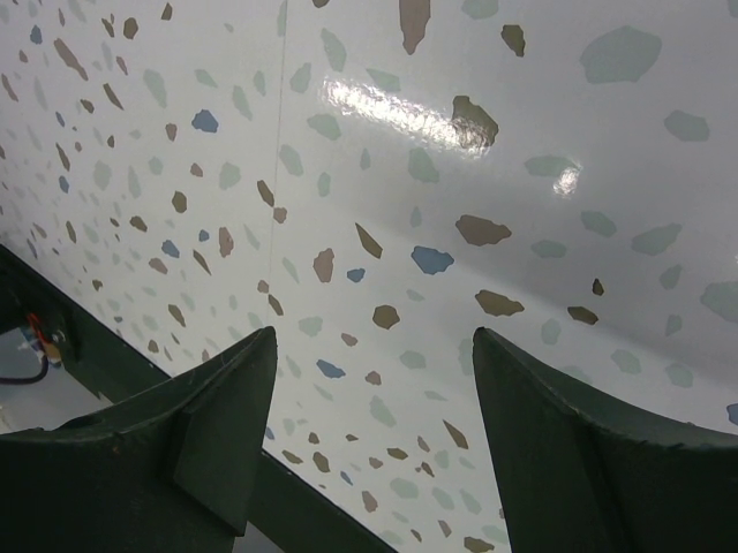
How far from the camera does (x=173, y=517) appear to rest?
0.07 metres

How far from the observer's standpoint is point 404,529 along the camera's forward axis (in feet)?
0.94

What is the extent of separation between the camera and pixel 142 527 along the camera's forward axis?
0.223ft

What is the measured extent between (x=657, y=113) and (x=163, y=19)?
213 millimetres

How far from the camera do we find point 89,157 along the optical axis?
300 millimetres

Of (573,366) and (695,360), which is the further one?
(573,366)

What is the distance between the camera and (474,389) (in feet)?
0.68

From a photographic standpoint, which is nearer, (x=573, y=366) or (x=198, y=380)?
(x=198, y=380)

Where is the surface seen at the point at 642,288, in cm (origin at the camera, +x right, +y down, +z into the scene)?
(8.7, 0.2, 14.8)

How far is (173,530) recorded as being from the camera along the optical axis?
0.07 metres

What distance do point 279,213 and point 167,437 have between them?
164 millimetres

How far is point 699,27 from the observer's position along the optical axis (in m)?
0.11

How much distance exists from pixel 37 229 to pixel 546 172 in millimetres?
443

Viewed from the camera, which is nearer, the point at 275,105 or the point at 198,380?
the point at 198,380

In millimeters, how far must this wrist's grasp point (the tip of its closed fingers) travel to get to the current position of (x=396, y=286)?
58

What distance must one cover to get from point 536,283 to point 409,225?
0.180 feet

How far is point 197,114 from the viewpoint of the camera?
0.23 m

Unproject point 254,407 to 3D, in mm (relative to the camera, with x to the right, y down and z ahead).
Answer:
(-33, 33, 121)

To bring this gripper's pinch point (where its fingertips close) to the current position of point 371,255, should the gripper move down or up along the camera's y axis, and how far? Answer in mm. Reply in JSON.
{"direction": "up", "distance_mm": 31}

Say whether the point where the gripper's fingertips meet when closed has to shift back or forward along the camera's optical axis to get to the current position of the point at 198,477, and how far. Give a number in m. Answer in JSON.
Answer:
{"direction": "back", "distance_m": 0.065}

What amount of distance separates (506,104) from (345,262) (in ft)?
0.33

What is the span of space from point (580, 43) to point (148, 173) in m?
0.24

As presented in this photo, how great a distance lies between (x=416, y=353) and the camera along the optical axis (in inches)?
8.46

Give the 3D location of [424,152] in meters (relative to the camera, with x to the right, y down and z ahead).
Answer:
(0.017, -0.049, 0.169)

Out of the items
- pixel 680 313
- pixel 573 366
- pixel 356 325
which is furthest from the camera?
pixel 356 325

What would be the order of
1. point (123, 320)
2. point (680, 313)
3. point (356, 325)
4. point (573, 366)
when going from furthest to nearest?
point (123, 320)
point (356, 325)
point (573, 366)
point (680, 313)

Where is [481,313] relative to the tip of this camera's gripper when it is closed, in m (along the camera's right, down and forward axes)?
(0.044, -0.005, 0.037)
